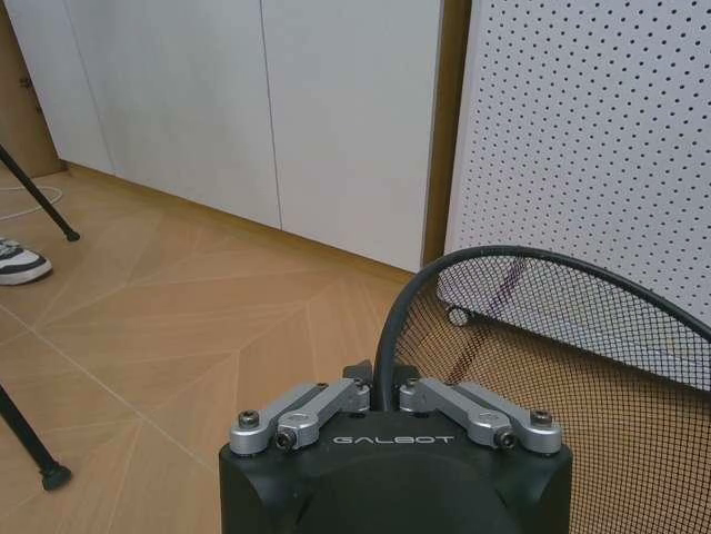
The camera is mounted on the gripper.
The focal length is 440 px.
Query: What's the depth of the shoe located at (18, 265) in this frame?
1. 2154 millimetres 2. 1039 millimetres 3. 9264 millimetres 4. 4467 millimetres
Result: 2
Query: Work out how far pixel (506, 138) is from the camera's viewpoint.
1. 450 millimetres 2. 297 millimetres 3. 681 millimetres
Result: 3
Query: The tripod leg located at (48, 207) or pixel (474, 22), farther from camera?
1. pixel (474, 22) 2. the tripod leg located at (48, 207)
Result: 2
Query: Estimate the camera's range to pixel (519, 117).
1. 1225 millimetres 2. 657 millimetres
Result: 2
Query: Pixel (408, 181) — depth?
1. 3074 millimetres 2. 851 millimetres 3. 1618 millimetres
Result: 2
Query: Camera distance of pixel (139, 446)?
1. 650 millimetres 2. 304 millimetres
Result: 1
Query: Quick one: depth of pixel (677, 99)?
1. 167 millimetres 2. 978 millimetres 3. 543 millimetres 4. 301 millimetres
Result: 3
